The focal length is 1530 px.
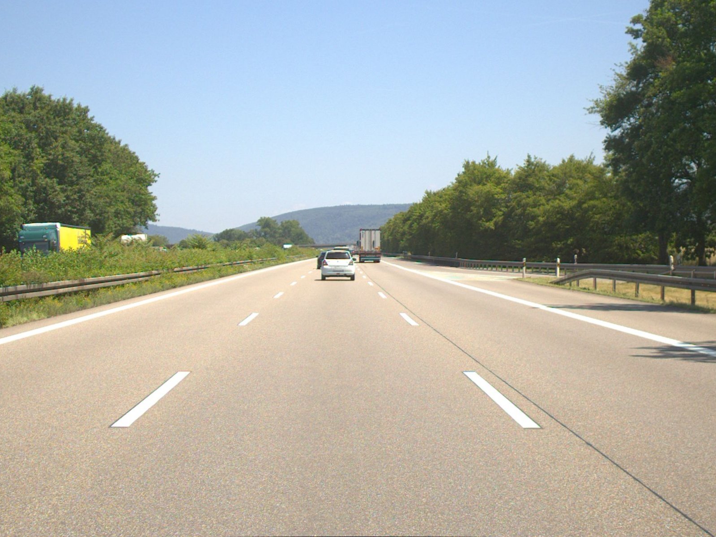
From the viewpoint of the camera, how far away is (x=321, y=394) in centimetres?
1612

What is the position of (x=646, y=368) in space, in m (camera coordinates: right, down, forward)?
(3.74, 1.28, 19.88)

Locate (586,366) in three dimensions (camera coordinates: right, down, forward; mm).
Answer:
(2979, 1269, 20004)

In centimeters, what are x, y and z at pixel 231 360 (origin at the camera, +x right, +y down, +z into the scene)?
(-171, 124, 2080)

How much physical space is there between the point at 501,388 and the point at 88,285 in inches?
1032

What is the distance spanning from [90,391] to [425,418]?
4265mm

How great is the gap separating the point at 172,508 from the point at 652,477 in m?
3.37

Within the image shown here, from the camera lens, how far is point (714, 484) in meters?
10.1

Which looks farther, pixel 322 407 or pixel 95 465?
pixel 322 407

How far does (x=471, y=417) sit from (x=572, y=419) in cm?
91

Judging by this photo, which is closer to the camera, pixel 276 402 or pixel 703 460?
pixel 703 460

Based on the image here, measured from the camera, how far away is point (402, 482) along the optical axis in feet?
33.2

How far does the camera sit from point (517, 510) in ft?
29.2

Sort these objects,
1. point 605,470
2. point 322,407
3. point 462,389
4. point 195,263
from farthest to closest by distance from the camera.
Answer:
point 195,263 → point 462,389 → point 322,407 → point 605,470

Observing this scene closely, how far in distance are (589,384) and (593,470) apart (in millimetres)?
7032

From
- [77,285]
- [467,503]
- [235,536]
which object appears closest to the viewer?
[235,536]

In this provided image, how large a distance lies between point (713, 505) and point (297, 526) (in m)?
2.56

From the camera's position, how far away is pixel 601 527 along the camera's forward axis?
328 inches

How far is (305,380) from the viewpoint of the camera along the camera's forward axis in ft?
58.9

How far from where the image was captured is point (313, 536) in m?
8.27

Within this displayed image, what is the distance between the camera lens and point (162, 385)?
56.5 ft

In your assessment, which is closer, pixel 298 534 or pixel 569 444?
pixel 298 534

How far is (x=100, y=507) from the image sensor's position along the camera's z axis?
9.16m
